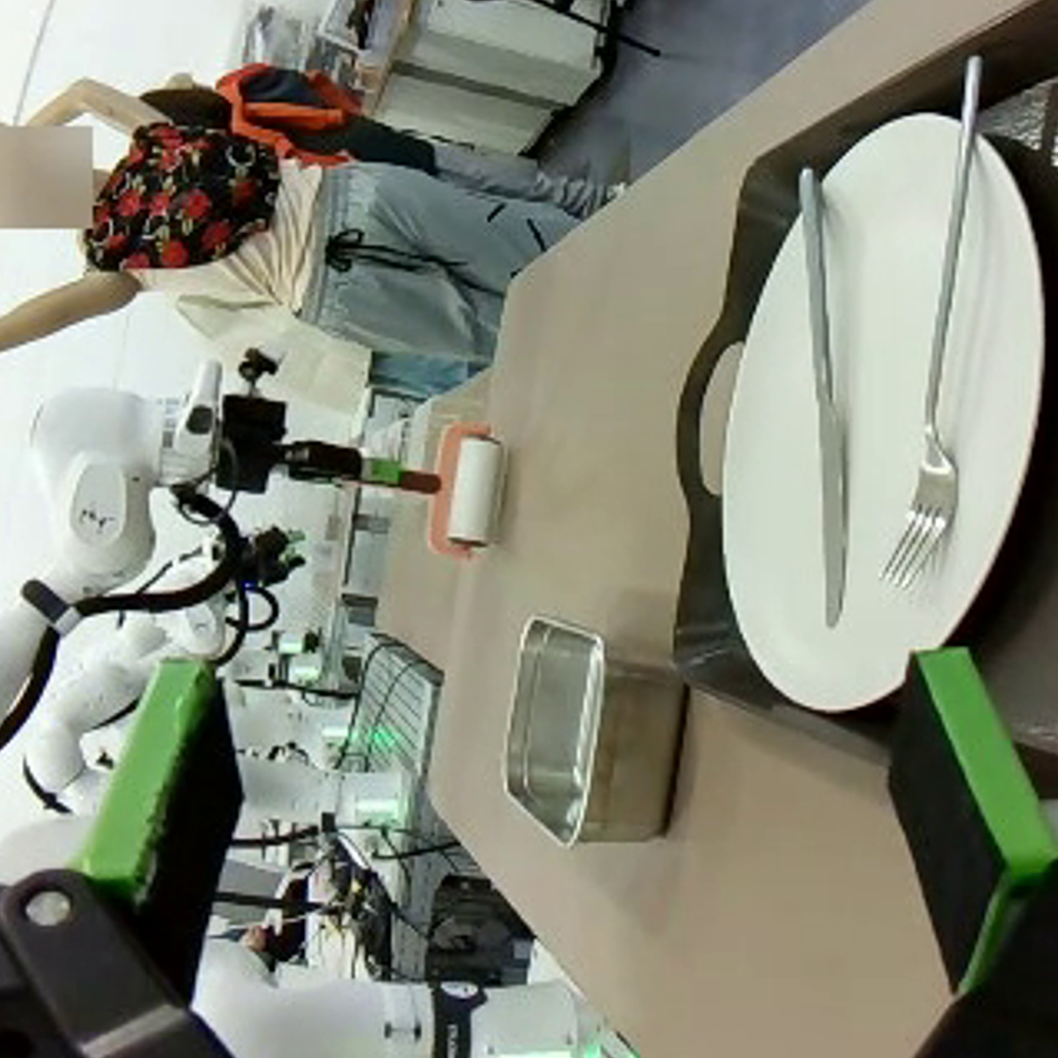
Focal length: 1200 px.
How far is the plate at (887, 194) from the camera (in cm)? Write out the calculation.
True span ≈ 25.2 cm
Edge pixels: (825, 707), (943, 118)
Apparent span = √((943 - 825)² + (707 - 118)²) = 601 px
Depth = focal length · true span / apparent span = 1200 · 25.2 / 601 = 50.3 cm
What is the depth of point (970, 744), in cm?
12.6
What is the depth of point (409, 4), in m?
3.591
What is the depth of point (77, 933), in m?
0.095
